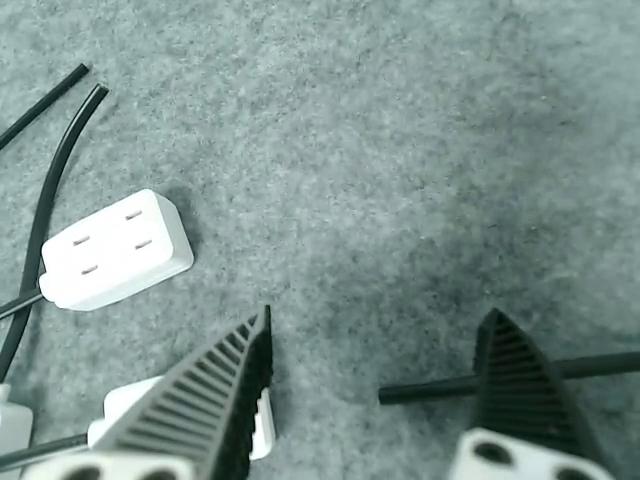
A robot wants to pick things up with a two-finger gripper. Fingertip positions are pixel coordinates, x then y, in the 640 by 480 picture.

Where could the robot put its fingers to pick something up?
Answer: [[106, 204], [138, 321]]

